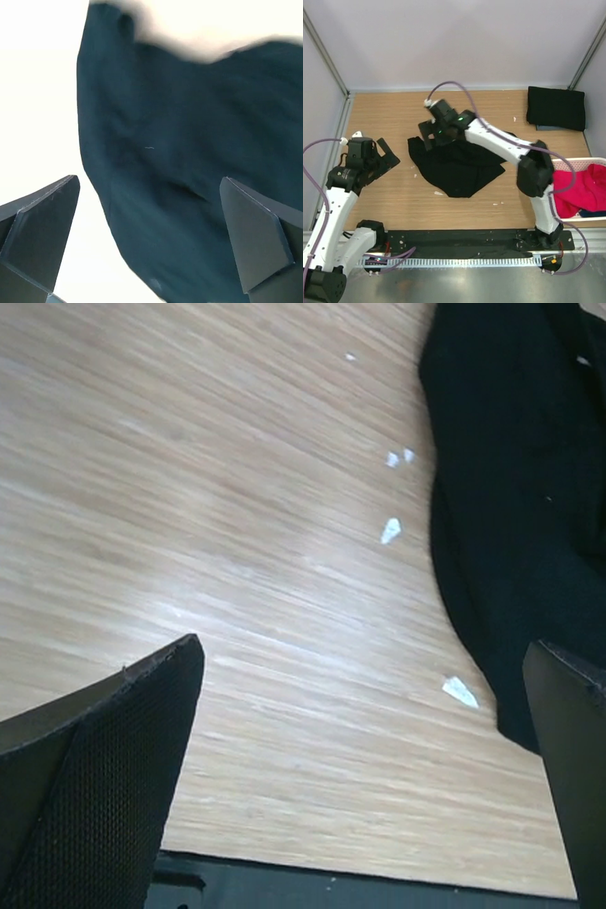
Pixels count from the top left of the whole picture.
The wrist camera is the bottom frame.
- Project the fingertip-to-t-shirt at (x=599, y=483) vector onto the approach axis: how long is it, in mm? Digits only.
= 192
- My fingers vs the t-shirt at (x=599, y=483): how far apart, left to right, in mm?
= right: 149
